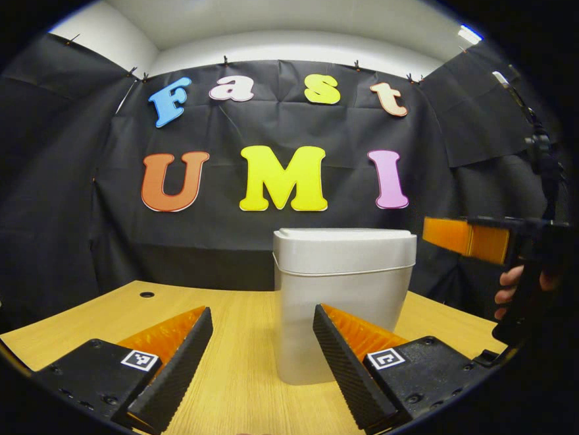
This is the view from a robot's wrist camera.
* **the spot at column 233, row 98 camera range:** 0.813 metres.
* **farther target (the spot at column 297, row 278, the spot at column 216, row 90):** The spot at column 216, row 90.
* **proximity winner the spot at column 300, row 337 vs the spot at column 352, row 198:** The spot at column 300, row 337.
* **the spot at column 433, row 171 range from camera:** 0.811 metres.
* **the spot at column 201, row 260 z-depth:** 0.738 metres.
